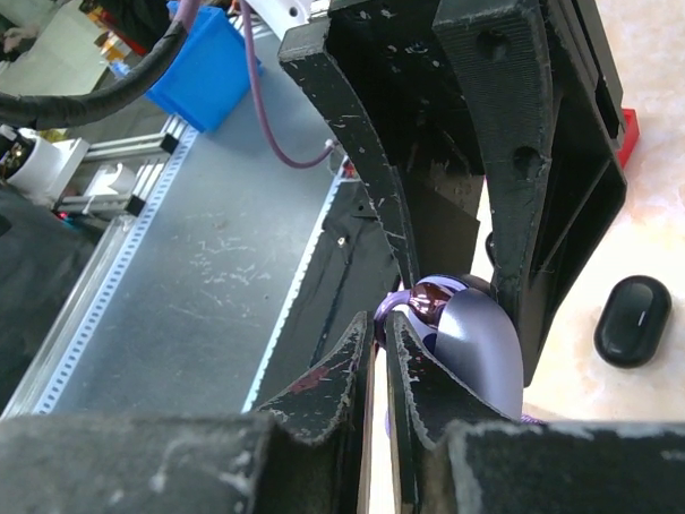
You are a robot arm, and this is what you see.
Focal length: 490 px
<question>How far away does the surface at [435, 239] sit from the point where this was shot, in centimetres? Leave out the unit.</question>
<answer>16.9</answer>
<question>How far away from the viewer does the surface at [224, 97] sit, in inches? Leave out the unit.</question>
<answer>30.9</answer>
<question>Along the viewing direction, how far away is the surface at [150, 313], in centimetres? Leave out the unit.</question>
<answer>67.0</answer>
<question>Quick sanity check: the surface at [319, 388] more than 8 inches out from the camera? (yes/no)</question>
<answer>no</answer>
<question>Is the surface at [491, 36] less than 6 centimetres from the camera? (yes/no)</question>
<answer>no</answer>
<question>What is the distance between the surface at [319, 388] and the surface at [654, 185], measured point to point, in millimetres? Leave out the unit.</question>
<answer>376</answer>
